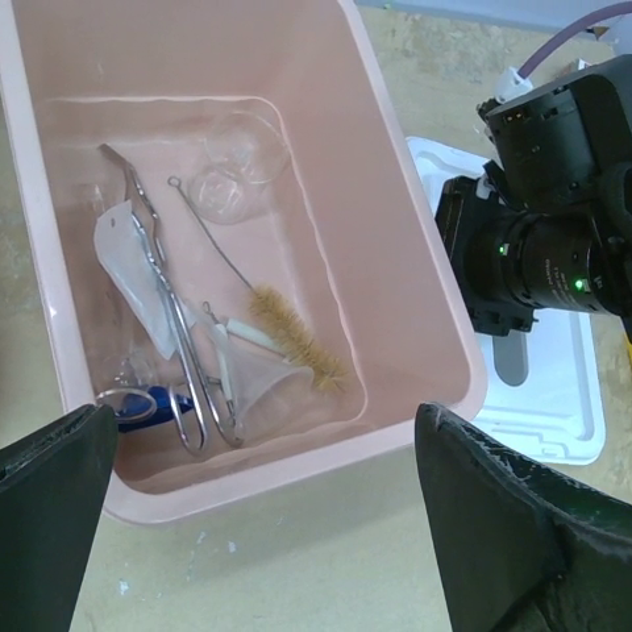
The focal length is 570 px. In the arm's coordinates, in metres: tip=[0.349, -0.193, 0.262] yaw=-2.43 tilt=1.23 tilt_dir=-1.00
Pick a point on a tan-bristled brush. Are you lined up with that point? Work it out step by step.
Tan-bristled brush: pixel (274, 315)
Going straight down, the gripper lands at: (146, 484)
Offset right in the image ≈ 0.080 m
Offset up in the image ≈ 0.119 m
Image right, in the arm's axes = (cos(yaw), sin(yaw)) = (cos(-2.43), sin(-2.43)) = (-0.757, -0.653)
Image up, in the arm's axes = (-sin(yaw), cos(yaw)) = (0.653, -0.757)
Move = offset right × image right + offset up × image up = 0.080 × (-0.757, -0.653) + 0.119 × (0.653, -0.757) = (0.017, -0.142) m
Goal = tip + move = (0.349, -0.193) + (0.017, -0.142) = (0.366, -0.335) m
Distance to move = √(0.017² + (-0.142)²) = 0.143 m
Lined up (within 0.02 m)? 0.143 ≥ 0.02, so no
